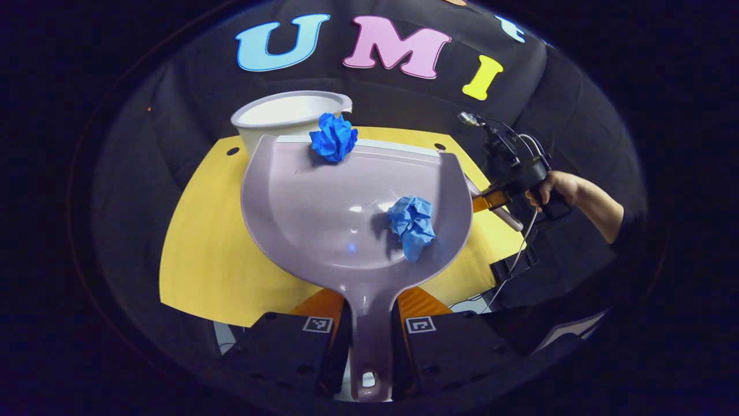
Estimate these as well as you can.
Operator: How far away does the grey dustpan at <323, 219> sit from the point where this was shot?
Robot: 164 mm
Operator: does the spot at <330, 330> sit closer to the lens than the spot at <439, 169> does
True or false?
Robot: true
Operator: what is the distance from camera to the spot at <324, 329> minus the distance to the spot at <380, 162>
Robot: -112 mm
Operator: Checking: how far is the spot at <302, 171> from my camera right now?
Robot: 166 mm
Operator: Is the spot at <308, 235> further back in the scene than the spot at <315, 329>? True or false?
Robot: true
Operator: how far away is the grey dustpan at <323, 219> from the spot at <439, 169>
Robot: 135 mm
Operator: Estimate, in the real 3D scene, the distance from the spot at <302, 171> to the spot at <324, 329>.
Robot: 151 mm
